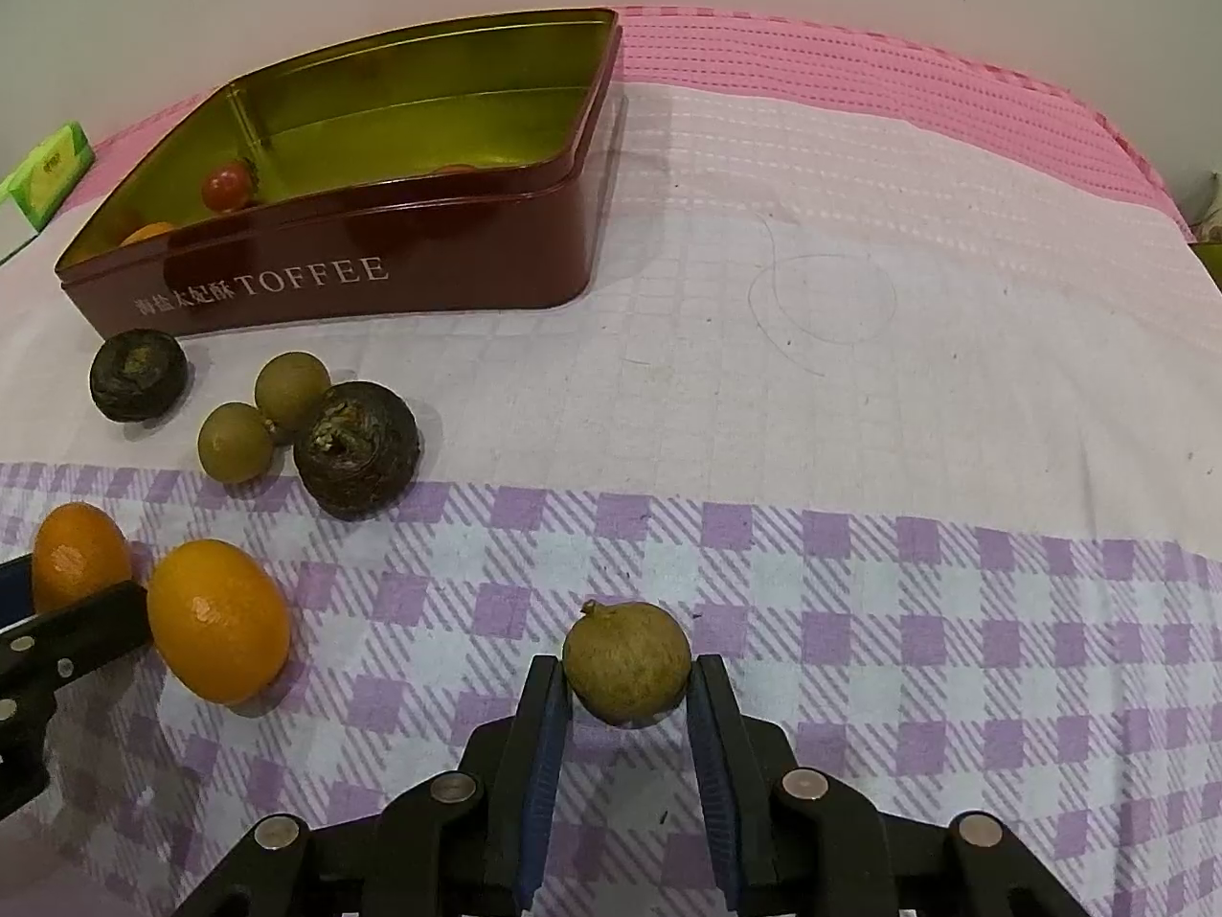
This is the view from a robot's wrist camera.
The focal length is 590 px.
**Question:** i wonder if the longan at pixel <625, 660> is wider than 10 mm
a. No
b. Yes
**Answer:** b

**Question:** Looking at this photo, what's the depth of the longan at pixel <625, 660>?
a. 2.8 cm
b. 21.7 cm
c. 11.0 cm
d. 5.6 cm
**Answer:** c

